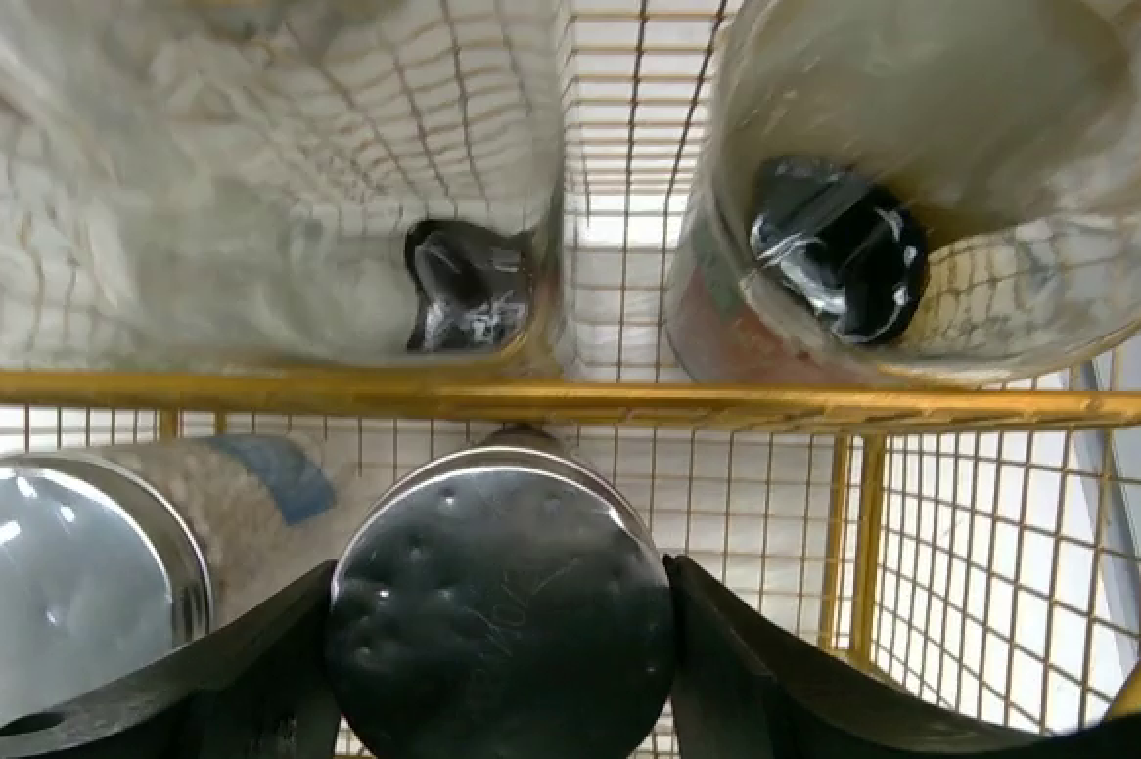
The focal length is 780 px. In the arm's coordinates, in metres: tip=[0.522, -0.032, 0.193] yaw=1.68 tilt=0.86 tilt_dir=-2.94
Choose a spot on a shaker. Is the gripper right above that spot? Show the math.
Shaker: pixel (502, 626)
Going straight down, the gripper lands at: (509, 575)
Offset right in the image ≈ 0.003 m
Offset up in the image ≈ -0.003 m
Image right, in the arm's axes = (cos(yaw), sin(yaw)) = (cos(1.68), sin(1.68)) = (-0.109, 0.994)
Image up, in the arm's axes = (-sin(yaw), cos(yaw)) = (-0.994, -0.109)
Move = offset right × image right + offset up × image up = 0.003 × (-0.109, 0.994) + (-0.003) × (-0.994, -0.109) = (0.003, 0.003) m
Goal = tip + move = (0.522, -0.032) + (0.003, 0.003) = (0.525, -0.029) m
Length of the move = √(0.003² + 0.003²) = 0.004 m
Lined up (within 0.02 m)? 0.004 < 0.02, so yes
